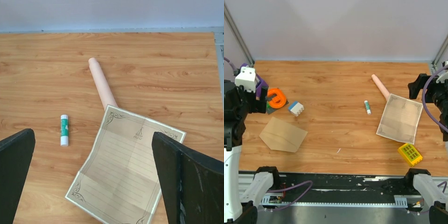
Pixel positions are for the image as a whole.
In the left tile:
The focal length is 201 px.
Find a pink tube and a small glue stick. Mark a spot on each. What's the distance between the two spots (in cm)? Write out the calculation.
Pink tube: pixel (102, 83), depth ~ 53.8 cm
Small glue stick: pixel (64, 130), depth ~ 51.2 cm
Difference in the image plane ~ 15.5 cm
Depth difference = 53.8 - 51.2 = 2.6 cm
Total distance = sqrt(difference in the image plane**2 + depth difference**2) = sqrt(15.5**2 + 2.6**2) = 15.7 cm
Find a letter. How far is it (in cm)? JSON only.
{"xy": [124, 163], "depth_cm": 47.4}
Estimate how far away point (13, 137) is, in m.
0.128
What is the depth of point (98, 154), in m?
0.492
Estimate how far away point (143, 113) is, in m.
0.521
